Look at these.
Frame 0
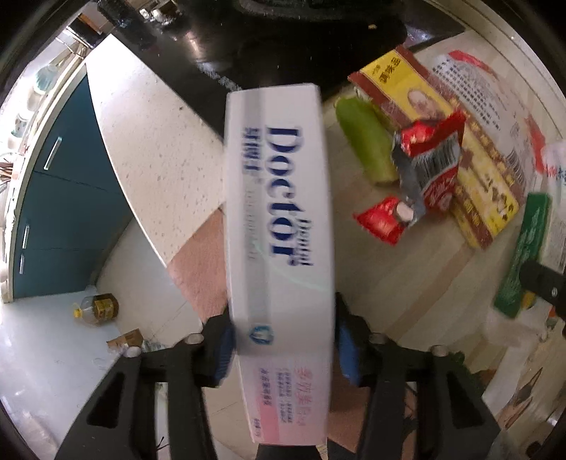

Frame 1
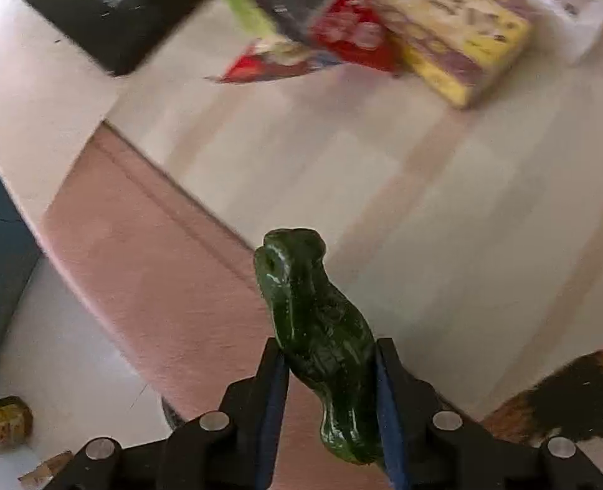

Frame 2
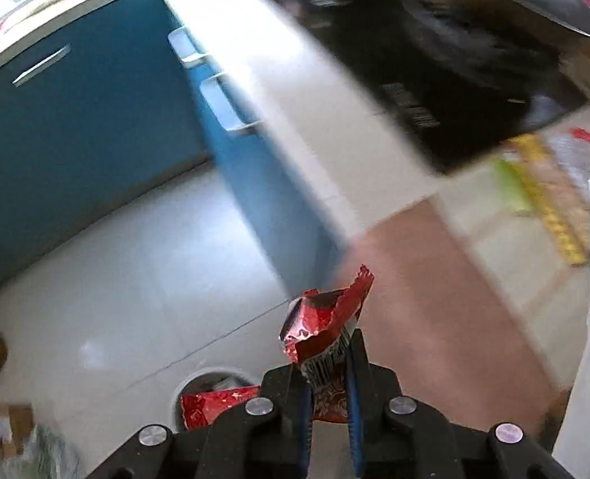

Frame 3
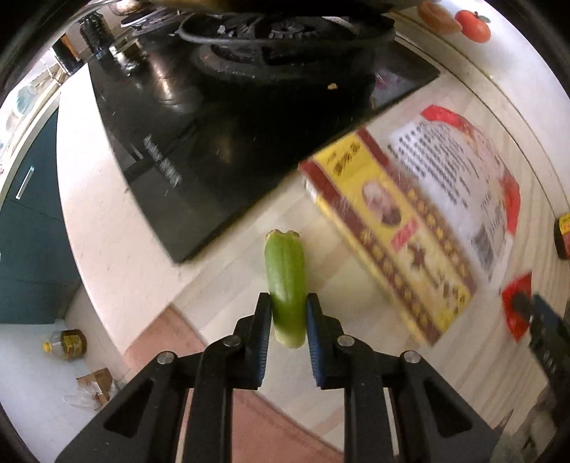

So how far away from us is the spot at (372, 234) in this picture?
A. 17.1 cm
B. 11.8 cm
B
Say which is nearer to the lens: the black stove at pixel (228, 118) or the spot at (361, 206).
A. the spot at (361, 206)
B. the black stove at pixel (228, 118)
A
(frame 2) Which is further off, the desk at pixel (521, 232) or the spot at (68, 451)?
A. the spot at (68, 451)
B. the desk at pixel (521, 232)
A
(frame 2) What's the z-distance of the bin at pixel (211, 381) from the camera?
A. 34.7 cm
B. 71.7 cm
B
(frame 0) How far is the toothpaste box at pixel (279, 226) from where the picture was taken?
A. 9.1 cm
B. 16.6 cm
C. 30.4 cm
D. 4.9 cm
A
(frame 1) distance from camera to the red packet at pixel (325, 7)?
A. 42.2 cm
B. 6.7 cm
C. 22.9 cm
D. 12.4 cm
D
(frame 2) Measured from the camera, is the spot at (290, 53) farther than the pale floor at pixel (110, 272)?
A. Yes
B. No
B
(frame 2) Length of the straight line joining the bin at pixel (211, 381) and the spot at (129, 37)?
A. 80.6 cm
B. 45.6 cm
A
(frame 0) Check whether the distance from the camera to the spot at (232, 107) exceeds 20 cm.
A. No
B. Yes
A
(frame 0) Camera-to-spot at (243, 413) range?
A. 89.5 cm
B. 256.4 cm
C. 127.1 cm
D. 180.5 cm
A
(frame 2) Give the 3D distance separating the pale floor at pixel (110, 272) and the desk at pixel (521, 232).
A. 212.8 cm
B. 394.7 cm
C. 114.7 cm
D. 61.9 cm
C
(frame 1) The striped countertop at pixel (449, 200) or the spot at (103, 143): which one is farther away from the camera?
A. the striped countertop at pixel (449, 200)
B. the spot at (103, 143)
B
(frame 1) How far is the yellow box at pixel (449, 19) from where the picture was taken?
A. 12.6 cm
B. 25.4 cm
A
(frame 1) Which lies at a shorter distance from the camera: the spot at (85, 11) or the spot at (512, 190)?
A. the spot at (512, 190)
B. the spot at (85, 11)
A
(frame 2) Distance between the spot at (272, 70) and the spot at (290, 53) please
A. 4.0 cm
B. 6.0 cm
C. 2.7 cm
A
